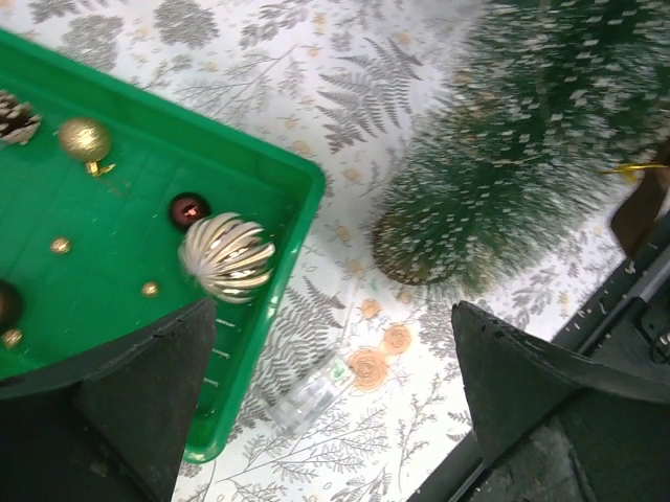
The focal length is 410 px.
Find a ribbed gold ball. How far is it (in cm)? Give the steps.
Pixel: (227, 256)
Edge pixels: (192, 224), (264, 285)
Apparent size = √((264 - 192)² + (285 - 224)²) = 94 px
Physical size ≈ 7.2 cm
Depth = focal length × physical size / apparent size = 410 × 7.2 / 94 = 31.4 cm
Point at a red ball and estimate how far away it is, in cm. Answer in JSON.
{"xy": [188, 209], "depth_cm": 34.2}
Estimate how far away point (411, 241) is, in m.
0.28
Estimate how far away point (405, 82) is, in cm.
44.9
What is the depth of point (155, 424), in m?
0.10
